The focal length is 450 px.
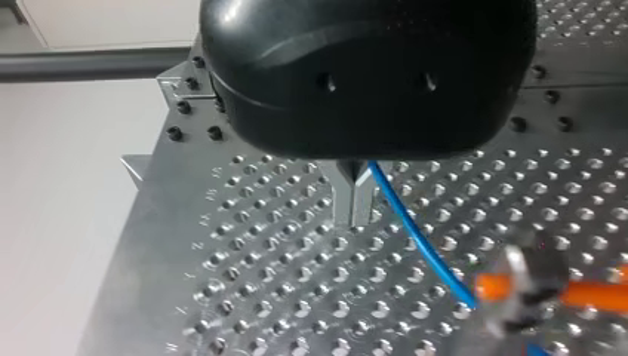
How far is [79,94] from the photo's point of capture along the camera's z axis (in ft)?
5.25

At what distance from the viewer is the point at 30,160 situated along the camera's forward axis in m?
1.40

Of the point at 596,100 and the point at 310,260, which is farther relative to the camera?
the point at 596,100

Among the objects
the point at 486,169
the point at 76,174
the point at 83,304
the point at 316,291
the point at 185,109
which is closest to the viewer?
the point at 316,291

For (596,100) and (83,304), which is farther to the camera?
(83,304)

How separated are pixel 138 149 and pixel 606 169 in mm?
1333

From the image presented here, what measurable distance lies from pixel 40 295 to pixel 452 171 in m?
1.15

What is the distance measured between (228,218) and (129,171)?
116 mm

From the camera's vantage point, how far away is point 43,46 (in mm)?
1765

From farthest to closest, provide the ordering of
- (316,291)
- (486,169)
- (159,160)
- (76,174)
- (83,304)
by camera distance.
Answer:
(76,174)
(83,304)
(159,160)
(486,169)
(316,291)

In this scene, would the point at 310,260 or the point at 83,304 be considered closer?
the point at 310,260

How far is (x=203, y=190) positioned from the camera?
0.957 feet

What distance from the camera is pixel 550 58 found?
35.9cm

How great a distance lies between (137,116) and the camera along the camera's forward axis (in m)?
1.49

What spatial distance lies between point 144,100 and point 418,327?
1524mm

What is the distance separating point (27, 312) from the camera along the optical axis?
42.36 inches

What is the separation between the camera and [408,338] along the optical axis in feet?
0.71

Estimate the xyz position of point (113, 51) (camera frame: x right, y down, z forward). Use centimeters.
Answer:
(-21.2, -14.5, 46.5)

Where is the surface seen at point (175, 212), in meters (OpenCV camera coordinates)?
(-0.089, 0.013, 0.281)

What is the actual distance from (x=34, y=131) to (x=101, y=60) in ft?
4.12

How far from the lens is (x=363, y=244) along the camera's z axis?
255 millimetres

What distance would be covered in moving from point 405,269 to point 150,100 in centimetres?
148.6

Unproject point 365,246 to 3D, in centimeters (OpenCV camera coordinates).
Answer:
(2.6, 3.1, 25.4)
